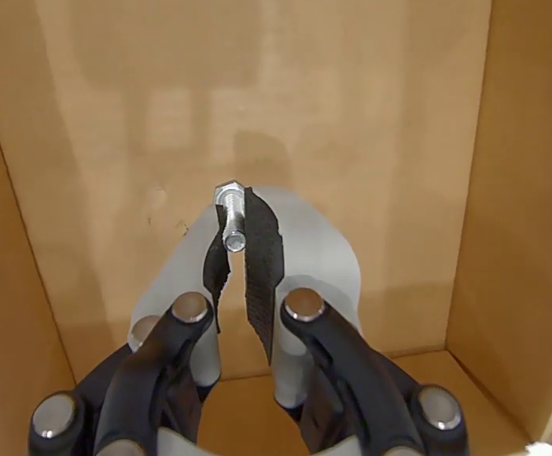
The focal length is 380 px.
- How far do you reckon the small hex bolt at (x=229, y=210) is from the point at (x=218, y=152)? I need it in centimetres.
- approx. 4.4 centimeters
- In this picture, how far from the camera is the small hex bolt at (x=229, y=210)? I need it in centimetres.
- approx. 12.6 centimeters
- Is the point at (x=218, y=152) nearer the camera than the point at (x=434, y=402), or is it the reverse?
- the point at (x=434, y=402)
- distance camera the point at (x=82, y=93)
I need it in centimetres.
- approx. 14.4 centimeters
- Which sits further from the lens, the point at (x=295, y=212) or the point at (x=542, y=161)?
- the point at (x=542, y=161)
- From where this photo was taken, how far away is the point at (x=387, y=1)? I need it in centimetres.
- approx. 14.4 centimeters
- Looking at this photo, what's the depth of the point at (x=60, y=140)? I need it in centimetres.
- approx. 14.9 centimeters
